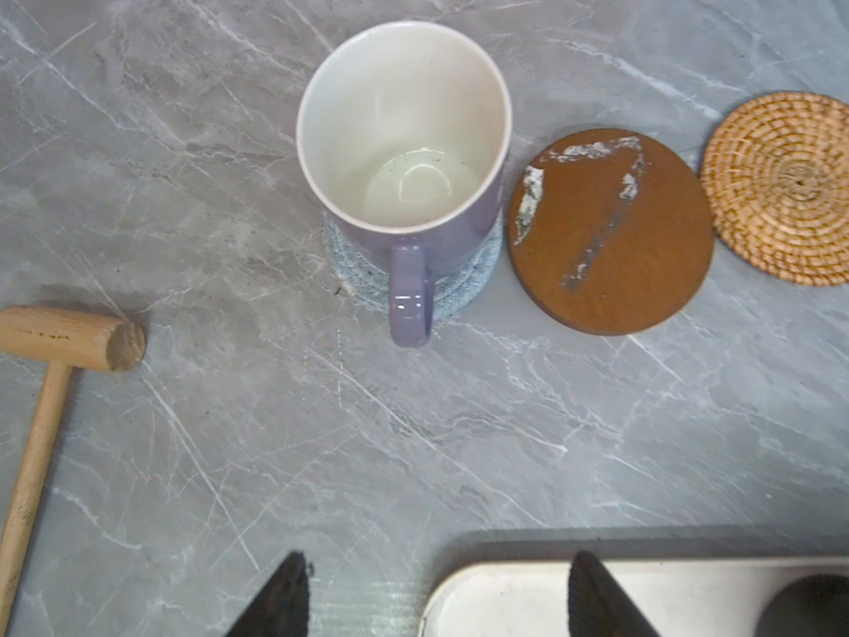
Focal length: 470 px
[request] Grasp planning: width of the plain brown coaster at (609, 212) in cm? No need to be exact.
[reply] 11 cm.
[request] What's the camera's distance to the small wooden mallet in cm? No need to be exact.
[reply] 25 cm.
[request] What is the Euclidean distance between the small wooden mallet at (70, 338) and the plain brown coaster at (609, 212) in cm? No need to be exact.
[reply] 30 cm.
